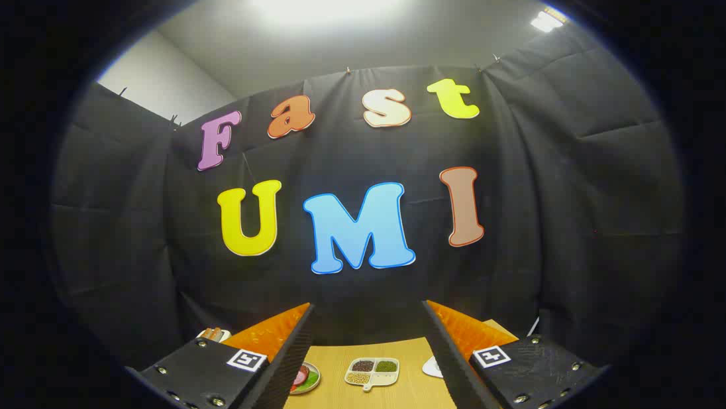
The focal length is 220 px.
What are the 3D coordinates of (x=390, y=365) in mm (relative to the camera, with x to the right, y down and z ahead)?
(79, 549, 473)

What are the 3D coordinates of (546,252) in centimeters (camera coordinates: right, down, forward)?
(70.9, 19.3, 59.5)

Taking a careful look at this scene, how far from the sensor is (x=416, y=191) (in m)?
0.716

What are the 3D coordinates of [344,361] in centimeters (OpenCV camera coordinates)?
(-6.7, 59.1, 53.6)

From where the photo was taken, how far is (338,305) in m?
0.666

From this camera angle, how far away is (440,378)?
37.1cm

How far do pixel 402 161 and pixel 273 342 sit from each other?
72.7 centimetres

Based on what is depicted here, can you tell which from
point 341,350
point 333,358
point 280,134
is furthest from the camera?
point 280,134

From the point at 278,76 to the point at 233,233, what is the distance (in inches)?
61.32

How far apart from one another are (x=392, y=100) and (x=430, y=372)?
1.118 metres

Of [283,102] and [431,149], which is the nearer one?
[431,149]

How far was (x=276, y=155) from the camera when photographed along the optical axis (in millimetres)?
774

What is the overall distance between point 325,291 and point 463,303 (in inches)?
19.77

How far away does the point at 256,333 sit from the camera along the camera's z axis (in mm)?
86

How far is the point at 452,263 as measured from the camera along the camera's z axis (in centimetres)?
67.6

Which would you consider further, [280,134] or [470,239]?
[280,134]

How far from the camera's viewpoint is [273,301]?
0.671 m

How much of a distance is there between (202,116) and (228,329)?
1222mm

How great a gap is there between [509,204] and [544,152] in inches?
12.55

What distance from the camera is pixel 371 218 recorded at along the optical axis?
2.306 ft

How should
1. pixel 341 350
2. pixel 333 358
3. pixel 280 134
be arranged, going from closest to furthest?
1. pixel 333 358
2. pixel 341 350
3. pixel 280 134

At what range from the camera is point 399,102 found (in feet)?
2.657

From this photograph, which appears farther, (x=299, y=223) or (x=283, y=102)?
(x=283, y=102)
